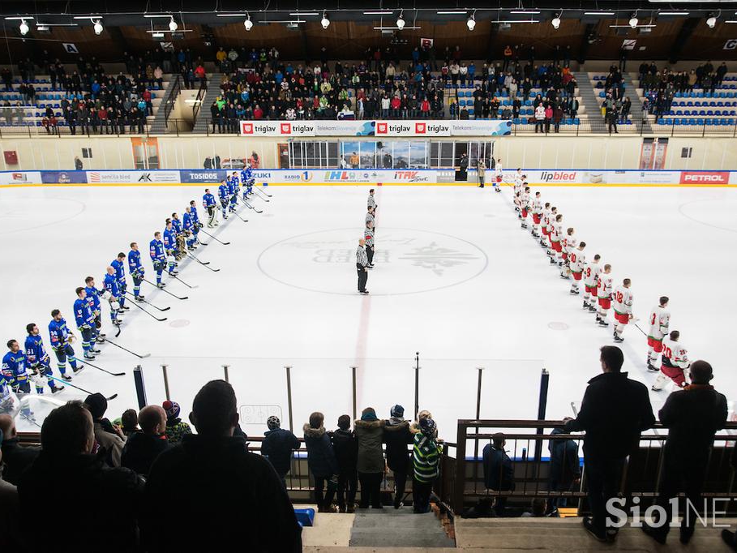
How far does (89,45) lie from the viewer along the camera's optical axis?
32.3 meters

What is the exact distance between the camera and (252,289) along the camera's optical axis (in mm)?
12438

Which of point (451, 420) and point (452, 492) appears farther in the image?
point (451, 420)

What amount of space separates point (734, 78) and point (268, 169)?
2500 cm

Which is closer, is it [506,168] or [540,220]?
[540,220]

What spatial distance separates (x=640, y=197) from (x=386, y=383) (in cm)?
1938

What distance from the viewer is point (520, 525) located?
328 cm

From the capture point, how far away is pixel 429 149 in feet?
87.8

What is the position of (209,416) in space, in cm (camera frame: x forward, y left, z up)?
(181, 49, -44)

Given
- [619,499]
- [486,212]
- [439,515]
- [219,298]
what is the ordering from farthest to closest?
[486,212]
[219,298]
[439,515]
[619,499]

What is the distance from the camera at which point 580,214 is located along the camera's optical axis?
19.4 metres

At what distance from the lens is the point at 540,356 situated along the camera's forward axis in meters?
9.09

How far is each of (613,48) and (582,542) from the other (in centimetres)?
3398

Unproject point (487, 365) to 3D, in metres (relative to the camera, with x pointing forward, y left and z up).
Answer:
(6.39, -1.31, -0.98)

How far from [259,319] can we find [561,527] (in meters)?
8.08

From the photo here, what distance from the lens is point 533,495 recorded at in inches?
158

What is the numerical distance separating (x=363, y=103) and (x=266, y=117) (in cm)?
475

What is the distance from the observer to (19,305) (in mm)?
11520

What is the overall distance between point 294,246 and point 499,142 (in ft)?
46.8

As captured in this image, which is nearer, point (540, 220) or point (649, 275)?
point (649, 275)

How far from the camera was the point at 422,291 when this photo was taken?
12.2 meters

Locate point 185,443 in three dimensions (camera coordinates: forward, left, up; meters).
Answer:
(1.77, 0.56, -0.51)

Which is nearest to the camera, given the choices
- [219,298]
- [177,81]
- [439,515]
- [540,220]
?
[439,515]
